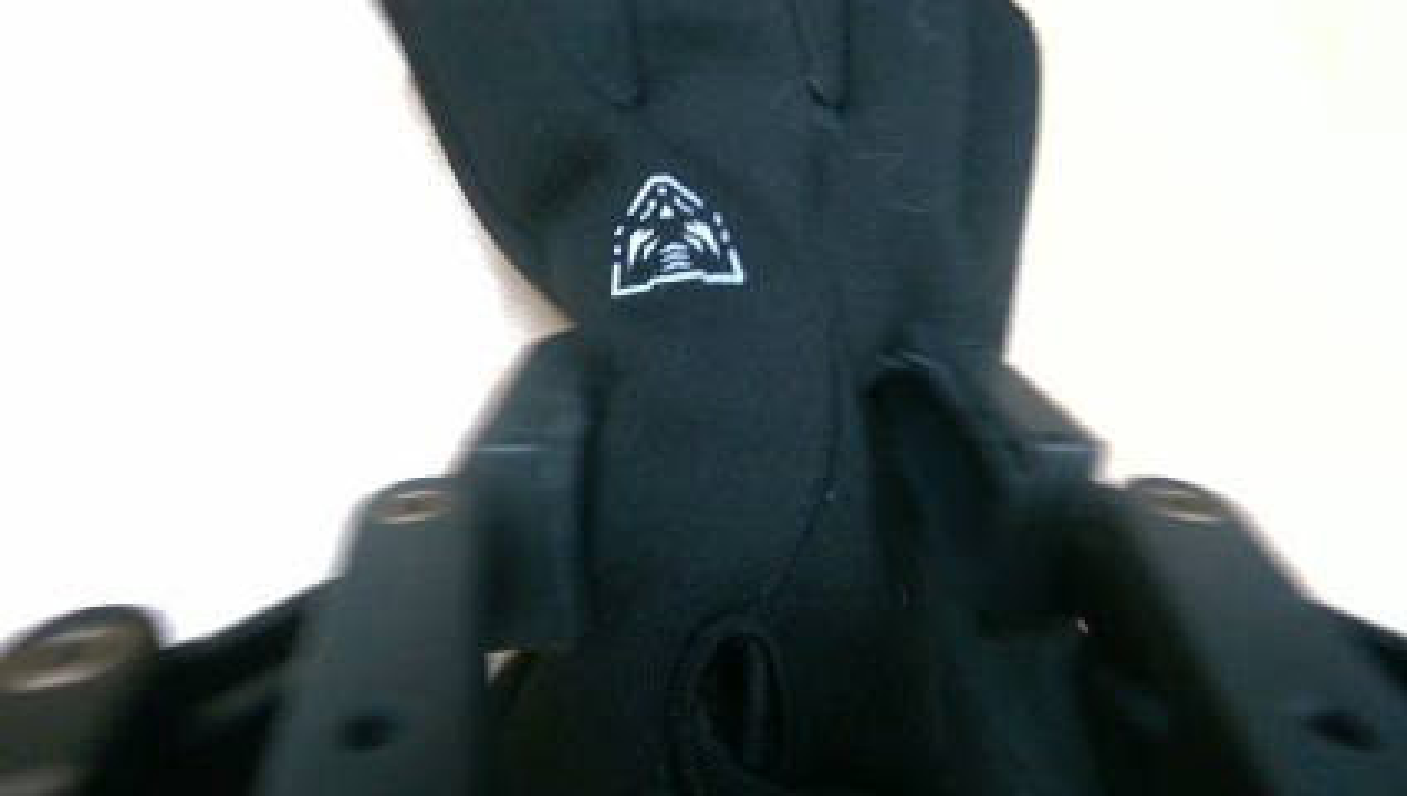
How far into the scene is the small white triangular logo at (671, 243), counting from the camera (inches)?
4.0 in, roughly.
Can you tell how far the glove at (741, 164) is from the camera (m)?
Around 0.111 m.
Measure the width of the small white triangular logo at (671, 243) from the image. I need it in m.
My estimate is 0.016 m.
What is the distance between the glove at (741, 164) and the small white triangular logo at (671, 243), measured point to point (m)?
0.019 m or so.
